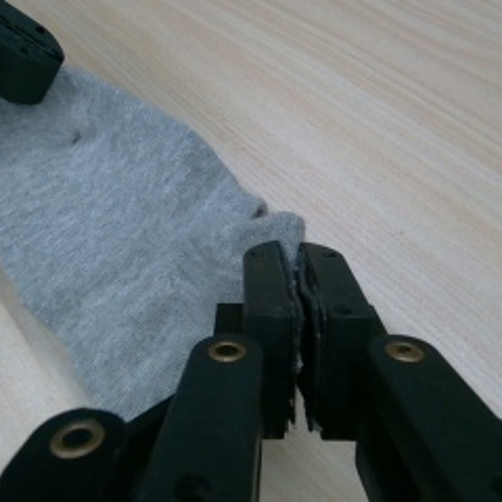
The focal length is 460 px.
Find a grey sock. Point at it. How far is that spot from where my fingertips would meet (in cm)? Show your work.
Where the fingertips would meet: at (286, 277), depth ≈ 11.2 cm
Grey sock: at (116, 220), depth ≈ 17.0 cm
Ahead = object depth - fingertip depth = 17.0 - 11.2 = 5.8 cm
Right of the fingertips ≈ -5.9 cm
Down from the fingertips ≈ -1.8 cm
Distance = √(ahead² + right² + down²) = √(5.8² + (-5.9)² + (-1.8)²) = 8.5 cm
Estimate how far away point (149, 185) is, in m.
0.175
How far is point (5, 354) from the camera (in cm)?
15.7
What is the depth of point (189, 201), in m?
0.171
